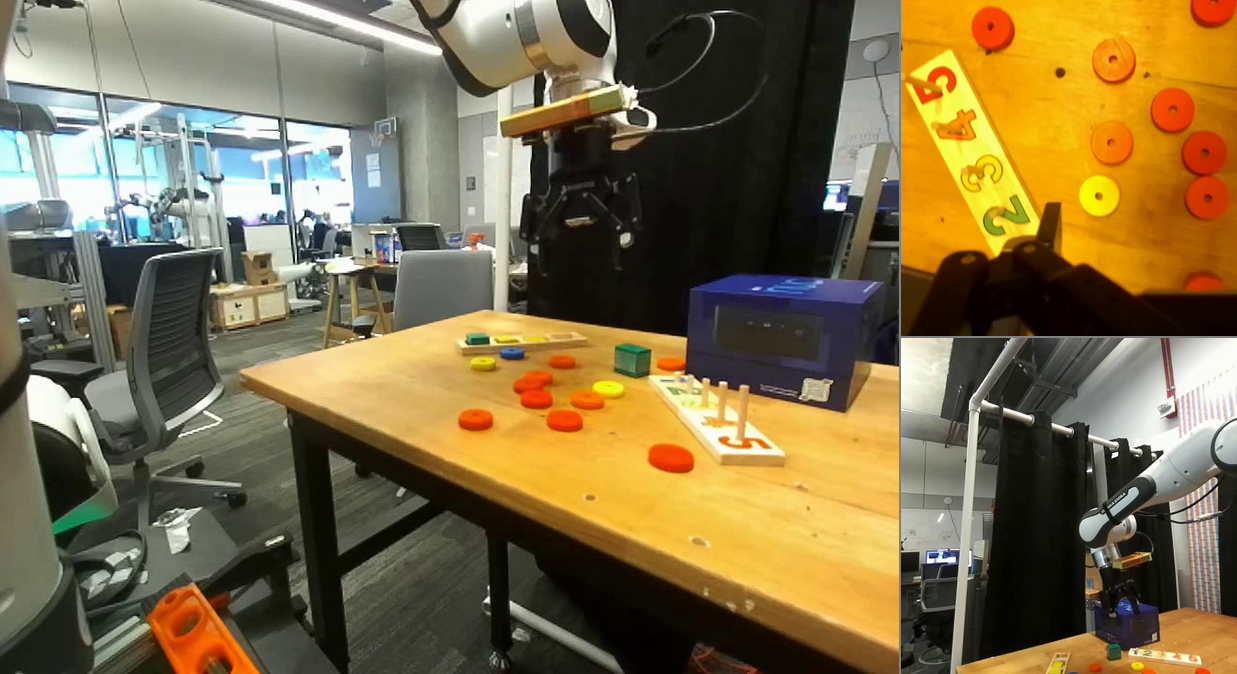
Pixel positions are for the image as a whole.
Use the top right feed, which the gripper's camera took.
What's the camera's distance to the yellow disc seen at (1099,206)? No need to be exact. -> Around 30 cm.
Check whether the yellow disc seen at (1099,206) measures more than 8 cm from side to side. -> no
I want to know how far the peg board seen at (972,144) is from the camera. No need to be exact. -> It's roughly 31 cm from the lens.
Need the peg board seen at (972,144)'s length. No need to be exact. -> About 18 cm, I think.
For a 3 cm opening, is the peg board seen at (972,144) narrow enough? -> no
